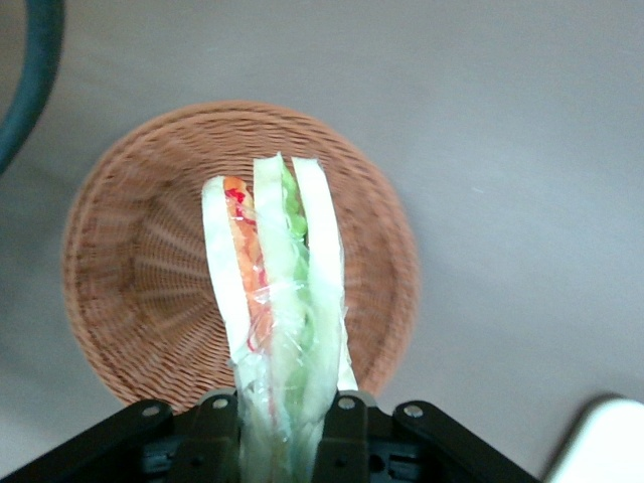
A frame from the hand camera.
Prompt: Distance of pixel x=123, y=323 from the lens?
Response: 35.2 cm.

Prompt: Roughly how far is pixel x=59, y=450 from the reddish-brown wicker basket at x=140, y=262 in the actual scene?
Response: 28.7 cm.

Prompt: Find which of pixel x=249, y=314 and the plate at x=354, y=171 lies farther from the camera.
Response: Not visible.

